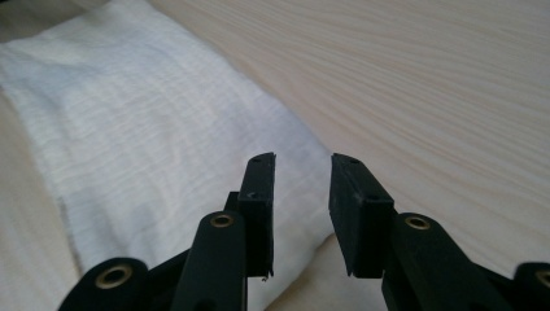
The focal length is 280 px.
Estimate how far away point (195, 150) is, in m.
0.18
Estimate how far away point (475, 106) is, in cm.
19.1
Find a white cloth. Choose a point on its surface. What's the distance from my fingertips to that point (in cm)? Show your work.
Where the fingertips would meet: at (296, 171), depth ≈ 11.2 cm
White cloth: at (149, 122), depth ≈ 19.3 cm
Forward = object depth − fingertip depth = 19.3 − 11.2 = 8.1 cm
Right of the fingertips ≈ -9.4 cm
Down from the fingertips ≈ -2.9 cm
Distance = √(forward² + right² + down²) = √(8.1² + (-9.4)² + (-2.9)²) = 12.7 cm
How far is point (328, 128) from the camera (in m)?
0.18
